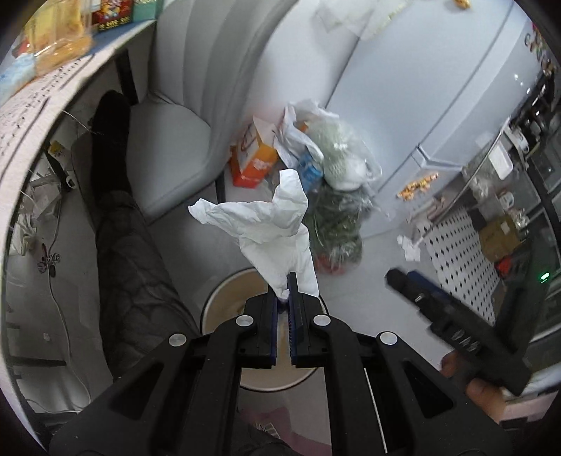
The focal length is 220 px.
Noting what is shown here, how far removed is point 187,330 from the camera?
0.790 ft

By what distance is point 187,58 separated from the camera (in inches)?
17.21

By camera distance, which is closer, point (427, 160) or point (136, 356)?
point (136, 356)

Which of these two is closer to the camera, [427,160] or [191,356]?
[191,356]

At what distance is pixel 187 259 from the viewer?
2.497 ft

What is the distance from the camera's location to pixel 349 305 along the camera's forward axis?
0.875 m

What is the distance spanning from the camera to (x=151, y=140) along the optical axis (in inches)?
17.98

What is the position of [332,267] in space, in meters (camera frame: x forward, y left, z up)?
(0.818, -0.204, -0.164)

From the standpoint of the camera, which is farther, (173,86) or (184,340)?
(173,86)

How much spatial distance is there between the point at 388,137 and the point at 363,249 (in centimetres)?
58.0

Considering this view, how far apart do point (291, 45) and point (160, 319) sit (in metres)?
0.901

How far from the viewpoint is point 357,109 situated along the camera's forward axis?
0.733 metres

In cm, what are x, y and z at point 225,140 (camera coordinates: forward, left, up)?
(43.7, 12.0, 18.5)

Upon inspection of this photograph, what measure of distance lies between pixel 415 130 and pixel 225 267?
82.7 cm

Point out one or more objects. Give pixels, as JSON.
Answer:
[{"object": "crumpled white tissue", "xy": [274, 224]}]

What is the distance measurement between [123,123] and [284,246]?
0.441 meters

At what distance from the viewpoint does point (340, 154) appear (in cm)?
66.4

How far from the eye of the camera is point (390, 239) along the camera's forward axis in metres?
1.124
